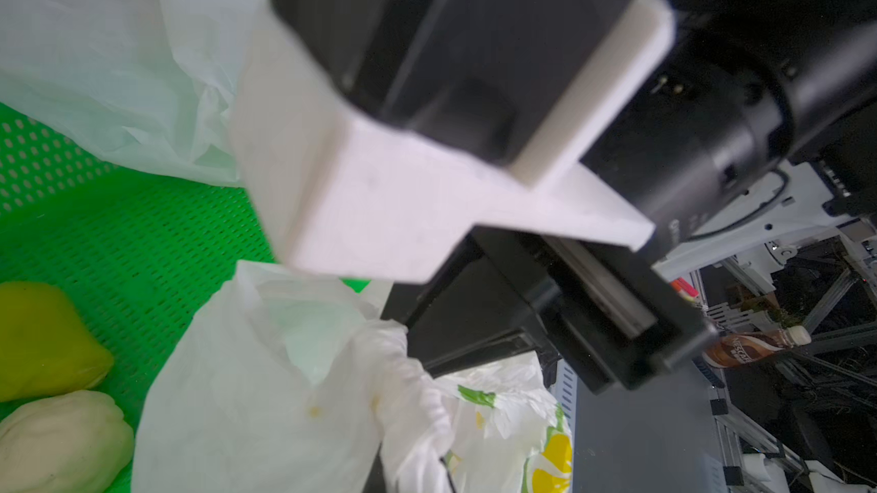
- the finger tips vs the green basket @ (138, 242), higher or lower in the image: Lower.
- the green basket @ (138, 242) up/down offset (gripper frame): Down: 4.1 centimetres.
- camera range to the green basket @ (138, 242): 32.0 centimetres.
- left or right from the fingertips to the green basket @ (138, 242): Left.
